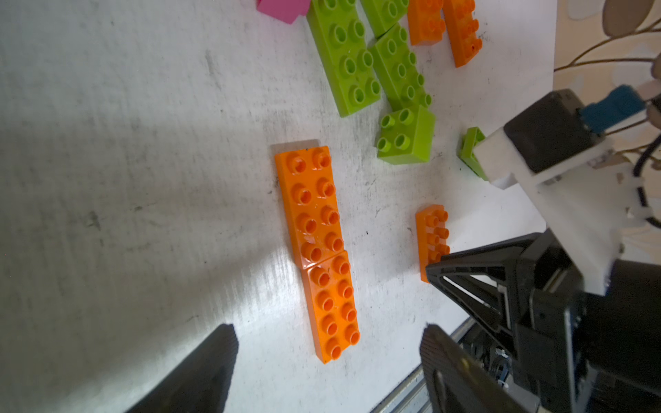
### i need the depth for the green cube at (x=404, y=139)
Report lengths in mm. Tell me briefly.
Looks like 153 millimeters.

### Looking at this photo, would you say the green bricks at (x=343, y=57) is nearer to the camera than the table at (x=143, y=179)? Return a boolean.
False

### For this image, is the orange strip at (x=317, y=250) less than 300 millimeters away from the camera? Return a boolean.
True

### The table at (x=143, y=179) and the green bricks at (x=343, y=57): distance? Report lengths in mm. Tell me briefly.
About 117 millimeters apart.

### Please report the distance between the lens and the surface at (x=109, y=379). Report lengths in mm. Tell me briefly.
94 millimeters.

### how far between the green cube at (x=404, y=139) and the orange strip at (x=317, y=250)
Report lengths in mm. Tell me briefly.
Approximately 88 millimeters.

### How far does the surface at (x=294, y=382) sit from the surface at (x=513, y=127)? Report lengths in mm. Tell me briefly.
Just about 194 millimeters.

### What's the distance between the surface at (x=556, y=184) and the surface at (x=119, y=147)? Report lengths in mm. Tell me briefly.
About 207 millimeters apart.

